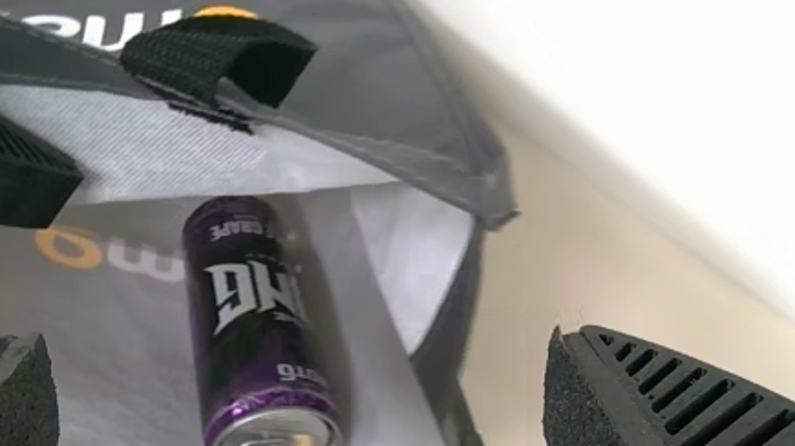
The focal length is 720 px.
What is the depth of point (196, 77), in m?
0.18
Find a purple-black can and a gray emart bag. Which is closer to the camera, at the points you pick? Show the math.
Purple-black can: at (267, 406), depth ~ 27.9 cm
Gray emart bag: at (397, 236), depth ~ 25.2 cm
Comparison: 25.2 < 27.9
Closer: gray emart bag
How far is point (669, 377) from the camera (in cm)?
9.6
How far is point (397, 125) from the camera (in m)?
0.24
